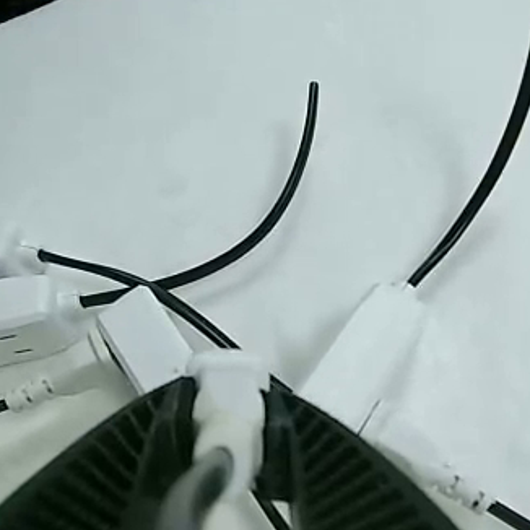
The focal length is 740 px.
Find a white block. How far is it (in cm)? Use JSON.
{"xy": [142, 335], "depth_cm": 22.2}
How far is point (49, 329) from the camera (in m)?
0.252
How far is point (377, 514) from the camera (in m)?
0.099
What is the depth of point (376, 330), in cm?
21.8
